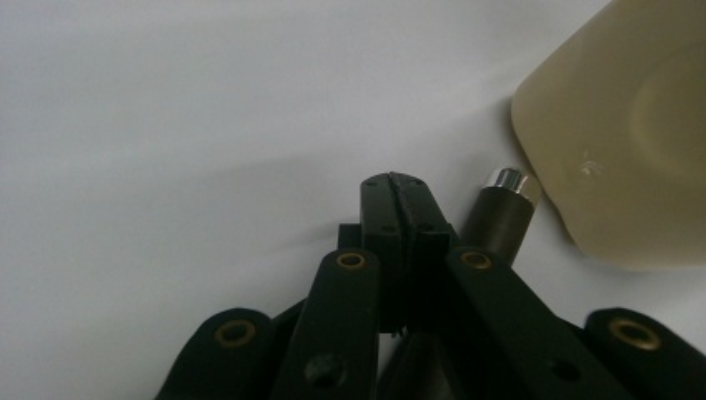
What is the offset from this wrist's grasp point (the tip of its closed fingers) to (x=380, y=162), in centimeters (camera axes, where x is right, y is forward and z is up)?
(0.0, 2.2, 2.0)

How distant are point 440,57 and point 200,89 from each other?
0.098 meters

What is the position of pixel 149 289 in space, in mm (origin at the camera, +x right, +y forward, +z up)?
(-60, 106, -27)

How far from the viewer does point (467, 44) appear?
15.9 cm

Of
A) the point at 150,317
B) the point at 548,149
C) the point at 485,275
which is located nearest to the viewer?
the point at 485,275

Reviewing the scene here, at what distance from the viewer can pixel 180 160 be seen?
0.119m

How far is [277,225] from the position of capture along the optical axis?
12.0 cm

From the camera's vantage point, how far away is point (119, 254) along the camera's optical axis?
10.7 centimetres

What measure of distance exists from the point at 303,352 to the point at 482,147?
120 mm

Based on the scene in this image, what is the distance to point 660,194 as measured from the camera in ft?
0.326

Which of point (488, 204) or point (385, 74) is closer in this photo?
point (488, 204)

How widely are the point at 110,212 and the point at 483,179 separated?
0.131 meters

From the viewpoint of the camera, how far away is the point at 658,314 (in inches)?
5.52

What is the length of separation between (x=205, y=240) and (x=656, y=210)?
0.134 metres

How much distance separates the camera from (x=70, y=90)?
118mm

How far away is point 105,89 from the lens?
121 millimetres

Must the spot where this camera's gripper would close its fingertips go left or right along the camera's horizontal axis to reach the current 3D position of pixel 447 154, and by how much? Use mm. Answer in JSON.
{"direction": "right", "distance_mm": 27}

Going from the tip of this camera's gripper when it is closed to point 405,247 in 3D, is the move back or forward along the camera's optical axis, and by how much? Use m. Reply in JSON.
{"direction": "back", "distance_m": 0.033}

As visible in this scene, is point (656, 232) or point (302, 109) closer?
point (656, 232)

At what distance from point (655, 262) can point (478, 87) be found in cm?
9.0

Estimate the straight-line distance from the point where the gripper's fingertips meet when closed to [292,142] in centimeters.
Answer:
4.5

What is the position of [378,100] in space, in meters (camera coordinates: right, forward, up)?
(0.011, 0.142, 0.039)

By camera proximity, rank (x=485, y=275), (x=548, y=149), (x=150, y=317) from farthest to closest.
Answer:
(x=548, y=149), (x=150, y=317), (x=485, y=275)

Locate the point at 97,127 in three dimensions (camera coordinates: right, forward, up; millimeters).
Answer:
(-83, 117, 23)

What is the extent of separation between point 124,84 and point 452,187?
122 mm

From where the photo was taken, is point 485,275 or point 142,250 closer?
point 485,275

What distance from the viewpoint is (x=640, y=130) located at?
0.098 m
